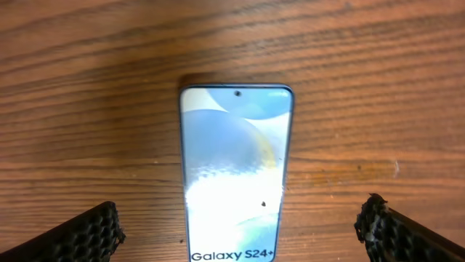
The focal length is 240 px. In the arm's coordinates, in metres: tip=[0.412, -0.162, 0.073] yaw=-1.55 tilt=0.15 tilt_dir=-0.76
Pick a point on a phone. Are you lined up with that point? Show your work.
Phone: pixel (236, 115)
Going straight down, the gripper lands at: (220, 146)
Offset right in the image: about 0.009 m
Offset up in the image: about 0.022 m
Image right, in the arm's axes = (cos(yaw), sin(yaw)) = (cos(-1.55), sin(-1.55)) = (0.021, -1.000)
Image up, in the arm's axes = (-sin(yaw), cos(yaw)) = (1.000, 0.021)
Move = offset right * image right + offset up * image up = 0.009 * (0.021, -1.000) + 0.022 * (1.000, 0.021) = (0.022, -0.009) m
Goal = tip + move = (0.412, -0.162) + (0.022, -0.009) = (0.434, -0.171) m
Distance to move = sqrt(0.022^2 + (-0.009)^2) = 0.024 m
Lined up (within 0.02 m)? 0.024 >= 0.02, so no
